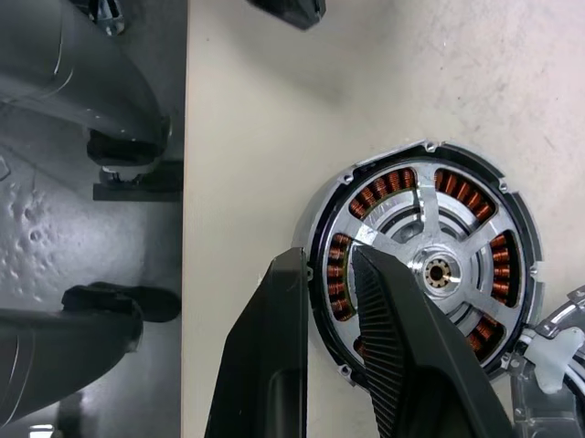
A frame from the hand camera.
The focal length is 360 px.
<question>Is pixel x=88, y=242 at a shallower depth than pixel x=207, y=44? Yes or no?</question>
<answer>No</answer>
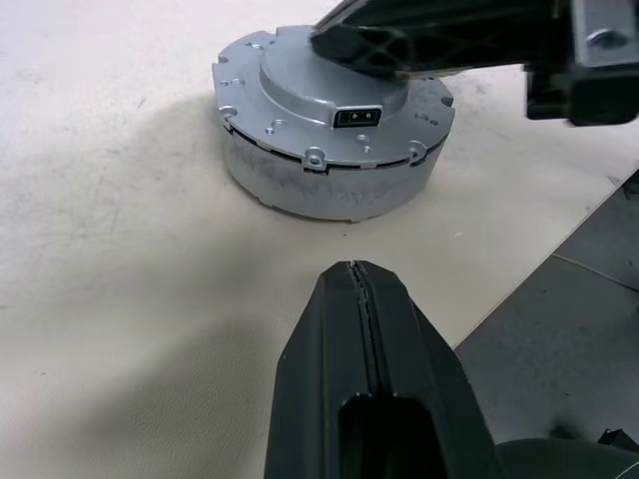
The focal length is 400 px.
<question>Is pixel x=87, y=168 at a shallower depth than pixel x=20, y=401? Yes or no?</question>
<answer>No</answer>
